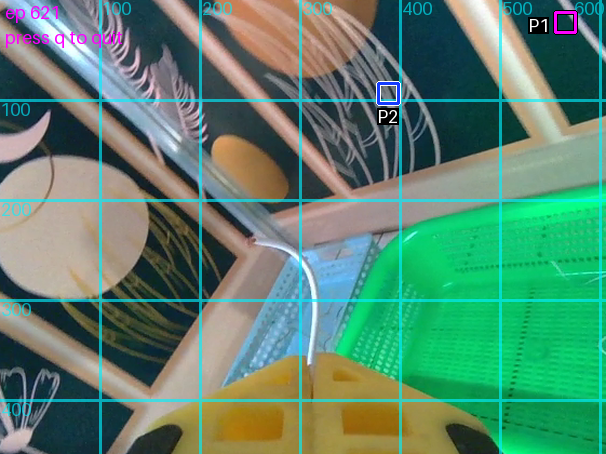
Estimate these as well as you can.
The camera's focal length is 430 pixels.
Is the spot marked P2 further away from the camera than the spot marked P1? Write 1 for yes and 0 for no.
1
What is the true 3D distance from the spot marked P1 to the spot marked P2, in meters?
0.209 metres
